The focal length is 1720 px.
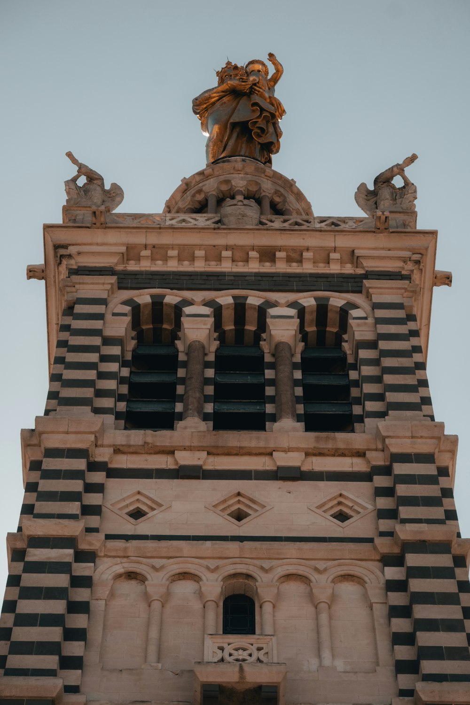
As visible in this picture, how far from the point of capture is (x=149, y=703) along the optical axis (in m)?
22.3

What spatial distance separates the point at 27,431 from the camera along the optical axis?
2734 centimetres

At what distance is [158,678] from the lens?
75.5 feet

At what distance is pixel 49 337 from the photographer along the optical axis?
3494cm

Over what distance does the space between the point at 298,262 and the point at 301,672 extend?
1189cm

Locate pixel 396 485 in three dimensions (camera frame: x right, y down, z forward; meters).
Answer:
(2.47, 2.04, 26.31)

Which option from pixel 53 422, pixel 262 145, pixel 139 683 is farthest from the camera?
pixel 262 145

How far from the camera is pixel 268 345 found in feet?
103

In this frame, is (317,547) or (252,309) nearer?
(317,547)

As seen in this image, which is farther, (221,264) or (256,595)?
(221,264)

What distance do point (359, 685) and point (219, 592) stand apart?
8.61ft

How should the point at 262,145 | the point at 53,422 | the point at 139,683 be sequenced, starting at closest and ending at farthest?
the point at 139,683 < the point at 53,422 < the point at 262,145

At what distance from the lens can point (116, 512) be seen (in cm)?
2614

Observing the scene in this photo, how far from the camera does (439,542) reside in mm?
25156

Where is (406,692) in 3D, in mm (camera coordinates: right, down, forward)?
(2284, 4514, 22891)

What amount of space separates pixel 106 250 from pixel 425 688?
13.3 metres

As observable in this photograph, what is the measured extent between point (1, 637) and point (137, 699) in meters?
2.13

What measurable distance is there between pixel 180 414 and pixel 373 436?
11.5 ft

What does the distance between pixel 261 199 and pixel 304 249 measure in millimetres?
5524

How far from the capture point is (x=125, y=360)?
102ft

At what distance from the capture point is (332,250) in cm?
3331

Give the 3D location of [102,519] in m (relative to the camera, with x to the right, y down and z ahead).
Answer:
(-2.00, 2.52, 26.00)
